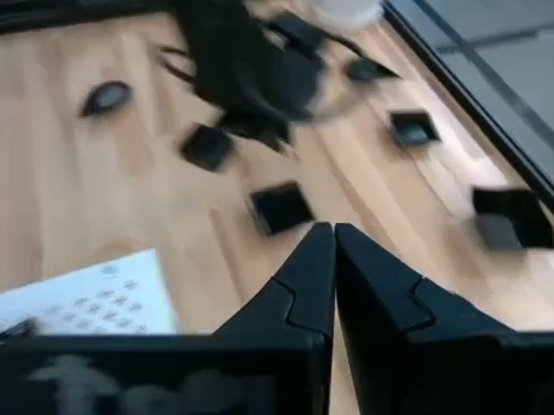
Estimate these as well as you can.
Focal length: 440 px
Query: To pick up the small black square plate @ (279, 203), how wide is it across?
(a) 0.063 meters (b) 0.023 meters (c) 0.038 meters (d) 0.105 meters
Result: a
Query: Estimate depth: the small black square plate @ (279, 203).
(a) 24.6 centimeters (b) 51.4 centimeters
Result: b
